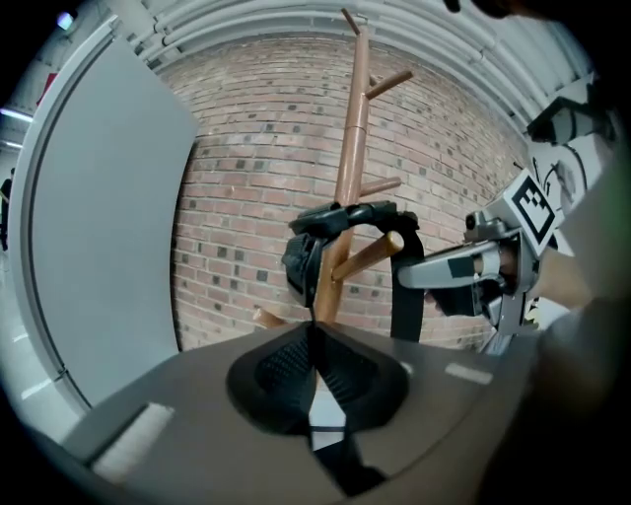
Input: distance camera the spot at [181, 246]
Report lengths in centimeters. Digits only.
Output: 52.1
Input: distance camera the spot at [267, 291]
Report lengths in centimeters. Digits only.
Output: 53.8
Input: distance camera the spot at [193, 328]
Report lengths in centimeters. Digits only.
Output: 55.5
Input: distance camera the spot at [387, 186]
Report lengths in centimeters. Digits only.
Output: 20.2
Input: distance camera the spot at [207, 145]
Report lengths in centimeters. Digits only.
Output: 48.5
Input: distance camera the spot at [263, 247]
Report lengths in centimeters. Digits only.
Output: 52.3
